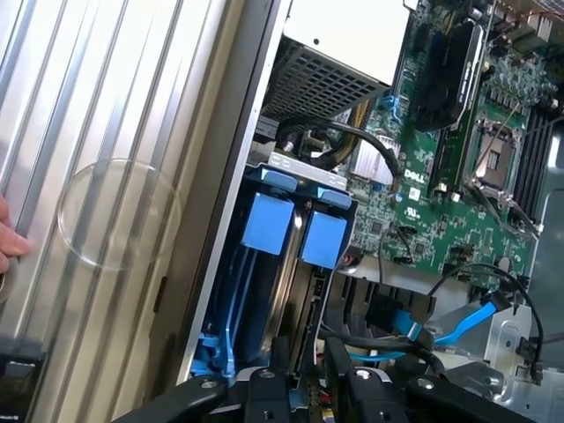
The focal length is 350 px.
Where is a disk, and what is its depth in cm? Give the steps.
Position in the image: (120, 214)
Edges: (111, 160), (126, 268)
Apparent size = sqrt((126 - 111)^2 + (268 - 160)^2) = 109 px
Actual size ≈ 9.3 cm
Distance = focal length * actual size / apparent size = 350 * 9.3 / 109 = 29.9 cm
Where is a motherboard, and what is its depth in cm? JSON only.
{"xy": [424, 204], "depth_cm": 37.3}
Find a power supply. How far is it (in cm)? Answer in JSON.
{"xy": [345, 26], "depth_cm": 17.1}
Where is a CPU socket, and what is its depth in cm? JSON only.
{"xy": [493, 155], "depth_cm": 40.6}
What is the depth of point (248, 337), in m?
0.192
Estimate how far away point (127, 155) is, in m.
0.299
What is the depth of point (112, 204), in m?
0.295
